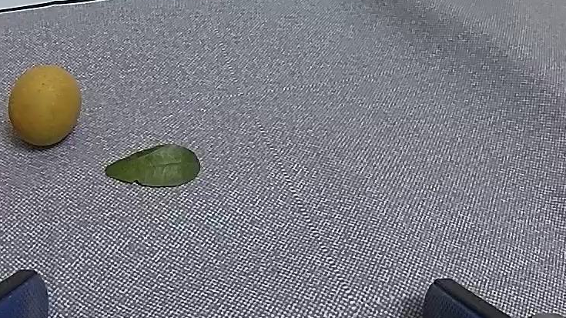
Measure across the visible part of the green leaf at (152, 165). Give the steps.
Physical span ~ 3.2 cm
Edge pixels: (106, 165), (200, 165)
Span in pixels = 200 - 106 = 94 px
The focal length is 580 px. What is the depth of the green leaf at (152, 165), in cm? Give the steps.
Distance = focal length * physical span / span in pixels = 580 * 3.2 / 94 = 19.7 cm
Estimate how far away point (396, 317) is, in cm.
14.7
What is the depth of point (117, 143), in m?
0.202
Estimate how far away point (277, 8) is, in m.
0.288
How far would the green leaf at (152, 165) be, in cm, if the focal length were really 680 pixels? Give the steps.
Distance = focal length * physical span / span in pixels = 680 * 3.2 / 94 = 23.1 cm
